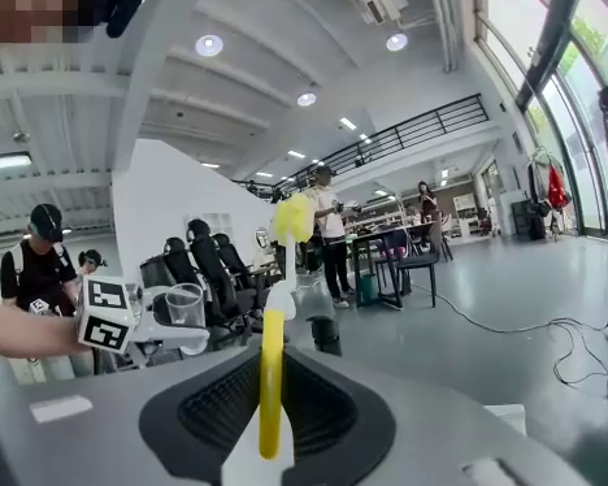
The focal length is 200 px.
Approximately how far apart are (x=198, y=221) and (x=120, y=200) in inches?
75.89

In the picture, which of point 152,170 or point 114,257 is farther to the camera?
point 114,257

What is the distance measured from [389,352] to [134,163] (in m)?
4.27

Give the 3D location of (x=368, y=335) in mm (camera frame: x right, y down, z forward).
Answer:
(504, 697, 1387)

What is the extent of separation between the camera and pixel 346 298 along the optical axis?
2352 millimetres

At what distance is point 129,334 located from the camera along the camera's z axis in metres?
0.17

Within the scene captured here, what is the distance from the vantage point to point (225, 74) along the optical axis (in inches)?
169.45

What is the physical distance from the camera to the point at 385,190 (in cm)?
680.9

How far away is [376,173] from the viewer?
545.9 centimetres

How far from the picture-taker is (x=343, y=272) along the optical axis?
2314 mm

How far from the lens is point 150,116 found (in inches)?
176.72

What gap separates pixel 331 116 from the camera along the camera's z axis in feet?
20.03

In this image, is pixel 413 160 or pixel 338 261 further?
pixel 413 160

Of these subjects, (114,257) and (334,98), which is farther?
(334,98)

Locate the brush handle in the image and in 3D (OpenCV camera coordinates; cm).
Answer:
(272, 377), at (-1.6, 7.5, 9.4)

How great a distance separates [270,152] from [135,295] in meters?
8.70

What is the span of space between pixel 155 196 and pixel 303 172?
5.92 meters

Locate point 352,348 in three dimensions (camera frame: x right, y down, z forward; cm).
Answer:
(35.6, 73.0, 125.6)
